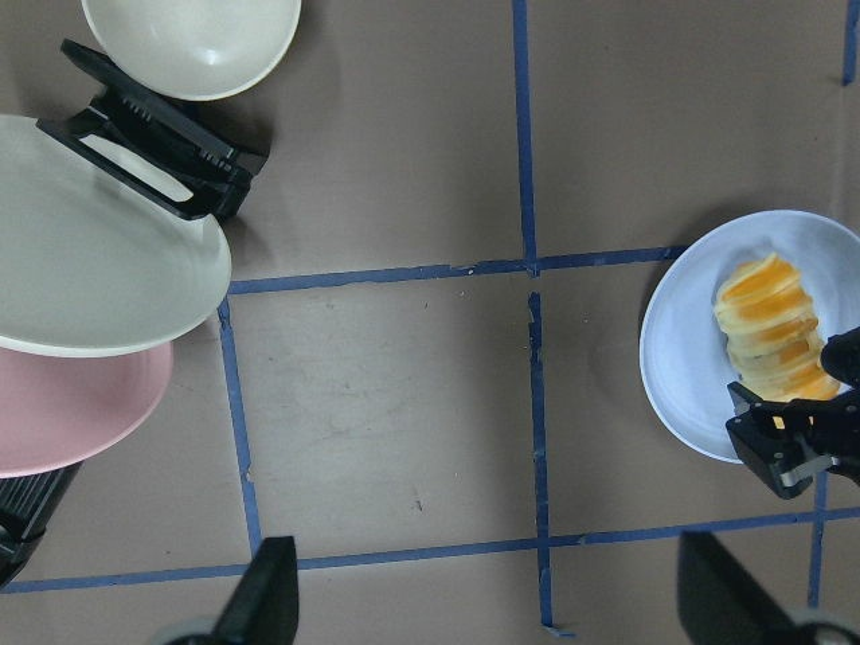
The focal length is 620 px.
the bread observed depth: 45.3 centimetres
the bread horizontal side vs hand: right
